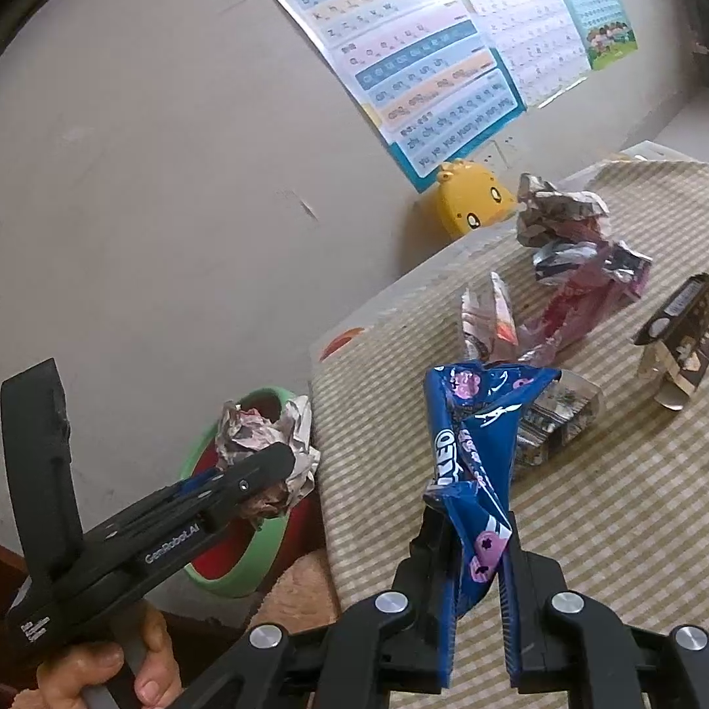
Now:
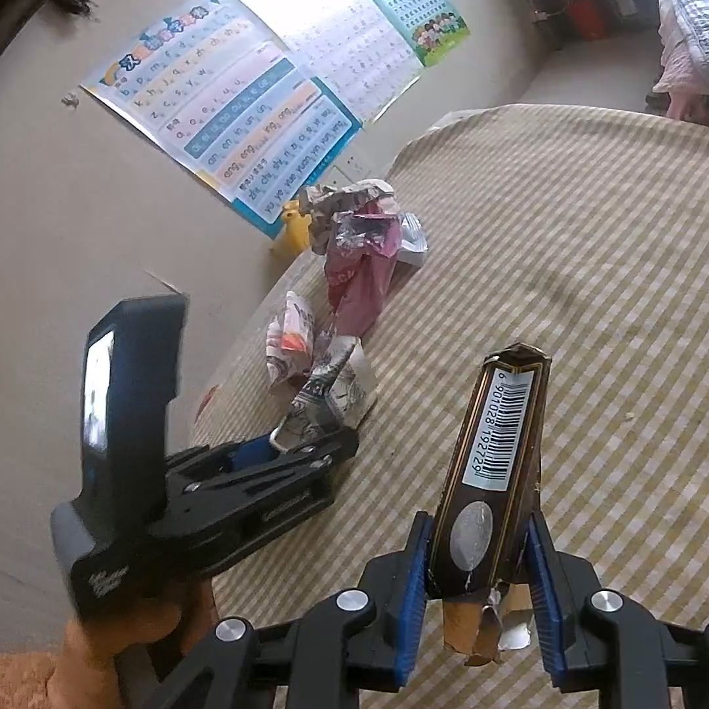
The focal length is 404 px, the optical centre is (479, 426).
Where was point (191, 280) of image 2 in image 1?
[331, 210]
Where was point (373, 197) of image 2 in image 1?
[595, 213]
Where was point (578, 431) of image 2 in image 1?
out of view
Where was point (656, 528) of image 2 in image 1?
out of view
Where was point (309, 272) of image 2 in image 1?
[495, 252]
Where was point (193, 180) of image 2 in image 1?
[356, 110]
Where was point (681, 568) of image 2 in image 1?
out of view
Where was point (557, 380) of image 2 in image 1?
out of view
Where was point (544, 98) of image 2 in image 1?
[690, 133]
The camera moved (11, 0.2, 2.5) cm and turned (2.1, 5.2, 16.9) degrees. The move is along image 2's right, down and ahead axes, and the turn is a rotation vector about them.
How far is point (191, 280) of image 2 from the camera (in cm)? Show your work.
Same point in image 1: (331, 210)
Lens distortion: too large to triangulate
Depth by eye ≈ 54.9 cm
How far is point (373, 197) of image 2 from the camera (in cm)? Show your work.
Same point in image 1: (595, 213)
Lens distortion: too large to triangulate
Depth by eye ≈ 30.1 cm
